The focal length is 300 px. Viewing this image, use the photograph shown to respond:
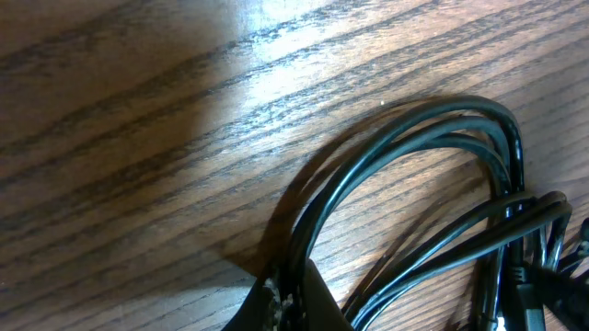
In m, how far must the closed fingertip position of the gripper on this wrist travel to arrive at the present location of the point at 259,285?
0.03

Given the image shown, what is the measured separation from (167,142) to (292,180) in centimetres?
3.5

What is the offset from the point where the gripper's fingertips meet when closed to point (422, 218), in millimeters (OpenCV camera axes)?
(49, -14, 18)

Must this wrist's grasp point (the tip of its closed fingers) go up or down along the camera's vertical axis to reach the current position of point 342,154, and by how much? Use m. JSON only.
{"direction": "up", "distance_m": 0.037}

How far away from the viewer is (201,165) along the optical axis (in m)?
0.08

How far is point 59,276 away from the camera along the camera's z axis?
7.4 centimetres

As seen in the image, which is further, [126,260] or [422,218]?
[422,218]

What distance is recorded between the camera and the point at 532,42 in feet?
0.34

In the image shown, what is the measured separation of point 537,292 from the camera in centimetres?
12.7

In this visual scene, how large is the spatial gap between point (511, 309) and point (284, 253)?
0.361 feet

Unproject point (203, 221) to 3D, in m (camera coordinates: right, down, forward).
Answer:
(-0.025, 0.015, 0.082)

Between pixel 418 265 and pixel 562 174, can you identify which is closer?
pixel 418 265

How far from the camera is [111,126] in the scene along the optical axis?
66 mm

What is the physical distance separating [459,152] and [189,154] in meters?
0.09

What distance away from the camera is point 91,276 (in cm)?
7.6

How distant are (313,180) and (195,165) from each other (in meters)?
0.03

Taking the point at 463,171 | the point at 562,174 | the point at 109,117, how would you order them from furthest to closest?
the point at 562,174 → the point at 463,171 → the point at 109,117

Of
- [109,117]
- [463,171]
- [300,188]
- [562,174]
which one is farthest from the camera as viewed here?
[562,174]

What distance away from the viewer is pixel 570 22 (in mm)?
105

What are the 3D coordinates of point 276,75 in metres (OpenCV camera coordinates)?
(-0.005, -0.023, 0.075)

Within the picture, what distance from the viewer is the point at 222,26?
0.07 m

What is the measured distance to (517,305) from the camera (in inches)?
5.02

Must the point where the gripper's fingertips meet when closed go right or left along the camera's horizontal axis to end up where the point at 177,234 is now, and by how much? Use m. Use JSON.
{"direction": "left", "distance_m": 0.031}

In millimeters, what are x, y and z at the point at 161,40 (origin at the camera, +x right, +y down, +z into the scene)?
(-29, -27, 64)

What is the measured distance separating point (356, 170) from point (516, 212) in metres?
0.08

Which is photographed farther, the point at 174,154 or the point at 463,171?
the point at 463,171

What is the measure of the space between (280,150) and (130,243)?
0.151 feet
